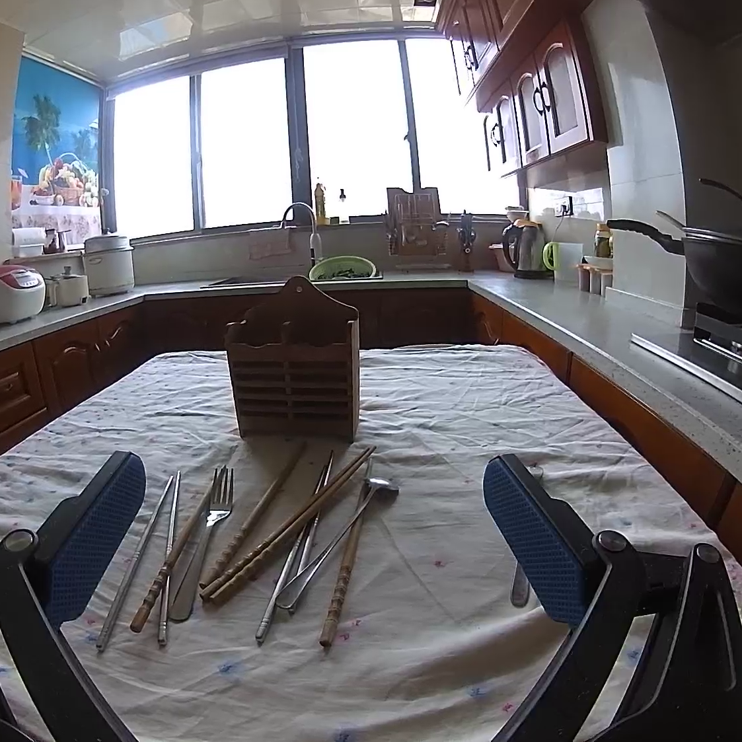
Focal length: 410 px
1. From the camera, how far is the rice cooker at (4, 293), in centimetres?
113.9 centimetres
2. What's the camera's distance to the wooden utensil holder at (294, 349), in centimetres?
44.6 centimetres
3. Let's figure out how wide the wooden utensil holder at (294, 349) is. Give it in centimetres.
15.1 centimetres
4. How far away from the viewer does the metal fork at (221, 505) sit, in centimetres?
34.6 centimetres
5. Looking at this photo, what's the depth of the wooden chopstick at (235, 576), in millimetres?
249 millimetres
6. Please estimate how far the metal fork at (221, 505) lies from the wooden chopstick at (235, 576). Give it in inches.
4.0 inches
